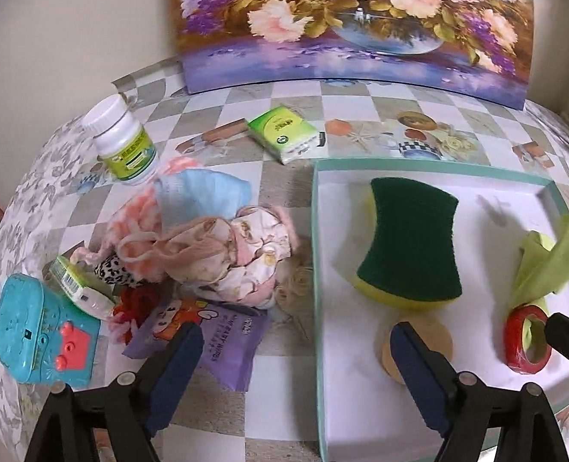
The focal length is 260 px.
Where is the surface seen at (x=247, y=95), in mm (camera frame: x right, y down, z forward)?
(-54, -195, 339)

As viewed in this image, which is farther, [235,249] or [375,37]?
[375,37]

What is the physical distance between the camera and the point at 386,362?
15.1 cm

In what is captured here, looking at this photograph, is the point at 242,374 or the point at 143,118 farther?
the point at 143,118

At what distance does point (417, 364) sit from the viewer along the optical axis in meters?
0.076

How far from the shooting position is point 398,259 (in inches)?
6.27

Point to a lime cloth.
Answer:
(553, 254)

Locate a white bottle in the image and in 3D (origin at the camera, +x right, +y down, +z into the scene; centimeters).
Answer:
(124, 143), at (-16.5, -9.4, 22.5)

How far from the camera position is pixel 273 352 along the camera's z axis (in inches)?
6.66

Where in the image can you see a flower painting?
(351, 23)

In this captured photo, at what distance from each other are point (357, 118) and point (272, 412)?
307mm

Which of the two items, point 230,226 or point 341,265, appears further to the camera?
point 341,265

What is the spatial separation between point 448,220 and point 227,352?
0.180 meters

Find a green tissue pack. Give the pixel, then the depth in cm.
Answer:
(285, 132), 24.8 cm

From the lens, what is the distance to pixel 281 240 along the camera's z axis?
192mm

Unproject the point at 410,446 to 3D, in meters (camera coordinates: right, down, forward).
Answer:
(0.086, 0.145, 0.118)

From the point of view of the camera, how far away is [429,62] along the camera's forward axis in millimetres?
296

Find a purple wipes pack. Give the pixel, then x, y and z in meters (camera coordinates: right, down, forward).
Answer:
(227, 340), at (-0.037, 0.068, 0.153)

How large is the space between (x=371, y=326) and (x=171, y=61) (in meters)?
0.491

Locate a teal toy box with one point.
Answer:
[42, 332]

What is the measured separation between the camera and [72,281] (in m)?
0.163

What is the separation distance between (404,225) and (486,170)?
13.3 centimetres

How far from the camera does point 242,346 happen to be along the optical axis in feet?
0.510
